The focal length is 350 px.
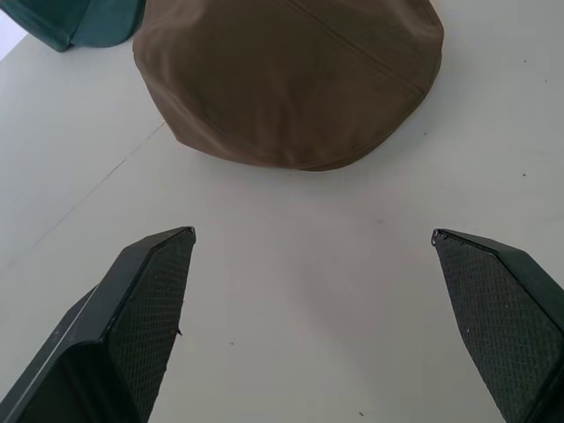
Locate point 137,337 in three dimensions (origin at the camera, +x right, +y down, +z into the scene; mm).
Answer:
(-27, 24, 65)

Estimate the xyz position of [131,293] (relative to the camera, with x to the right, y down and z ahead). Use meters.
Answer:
(-0.028, 0.015, 0.063)

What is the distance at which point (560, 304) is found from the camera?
62mm

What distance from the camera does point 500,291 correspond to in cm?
7.3

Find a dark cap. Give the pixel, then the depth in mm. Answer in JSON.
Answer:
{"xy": [75, 19], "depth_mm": 460}

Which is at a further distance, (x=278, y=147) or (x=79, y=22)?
(x=79, y=22)

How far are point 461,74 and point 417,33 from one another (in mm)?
38

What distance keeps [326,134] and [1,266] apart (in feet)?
1.219

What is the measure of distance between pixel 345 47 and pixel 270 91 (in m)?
0.051

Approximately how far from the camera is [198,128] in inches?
8.49

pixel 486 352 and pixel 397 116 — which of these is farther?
pixel 397 116

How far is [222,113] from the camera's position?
205 mm

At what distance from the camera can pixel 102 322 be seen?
0.058 m

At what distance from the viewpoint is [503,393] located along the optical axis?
0.071 meters

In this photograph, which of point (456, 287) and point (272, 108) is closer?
point (456, 287)

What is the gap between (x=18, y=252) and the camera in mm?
356

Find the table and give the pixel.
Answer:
(290, 292)

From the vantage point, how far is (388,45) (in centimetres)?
20.7

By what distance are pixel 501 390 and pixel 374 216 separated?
0.132 meters
